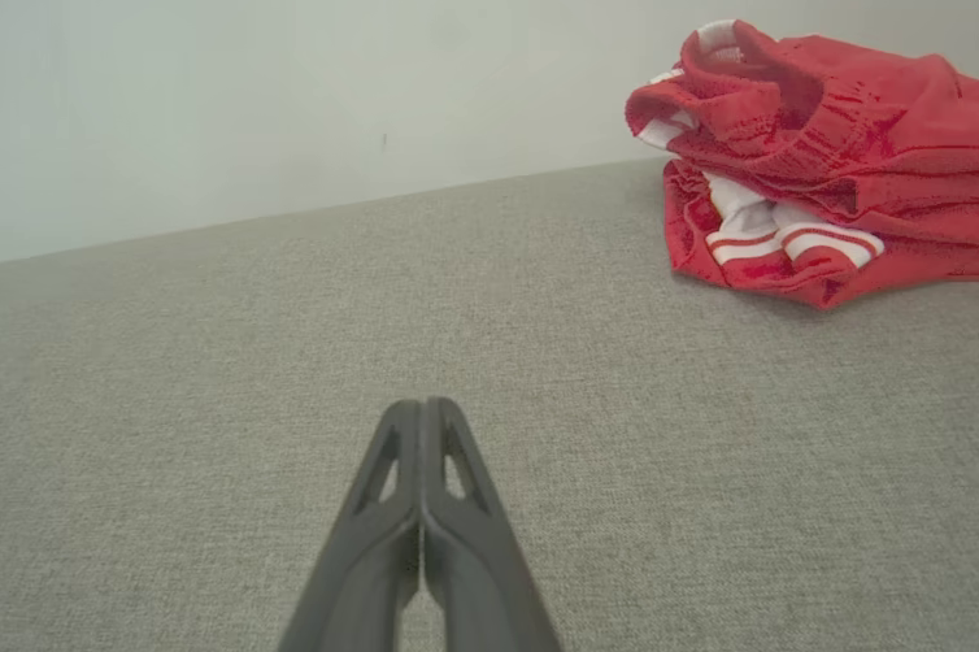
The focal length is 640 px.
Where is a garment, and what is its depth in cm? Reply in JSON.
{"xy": [875, 172], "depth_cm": 22.4}
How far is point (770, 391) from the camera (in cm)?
21.9
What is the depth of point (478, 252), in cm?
33.3
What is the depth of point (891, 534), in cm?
17.3
